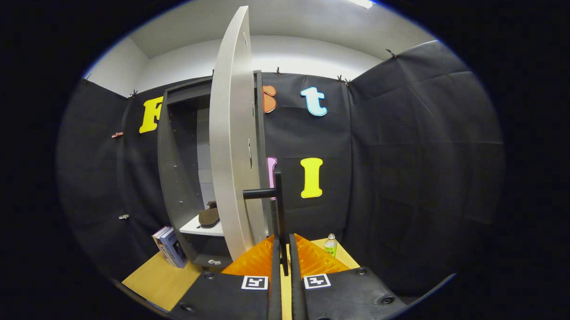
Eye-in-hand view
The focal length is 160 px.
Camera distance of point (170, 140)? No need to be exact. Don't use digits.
Four hundred fifty-seven millimetres.

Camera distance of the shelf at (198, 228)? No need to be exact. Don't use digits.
Four hundred fifty-two millimetres.

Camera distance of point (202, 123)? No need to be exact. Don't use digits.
Six hundred ninety-four millimetres.

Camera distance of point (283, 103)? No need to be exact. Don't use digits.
One thousand seventeen millimetres.

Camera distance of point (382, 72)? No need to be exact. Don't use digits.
Six hundred ninety-six millimetres.

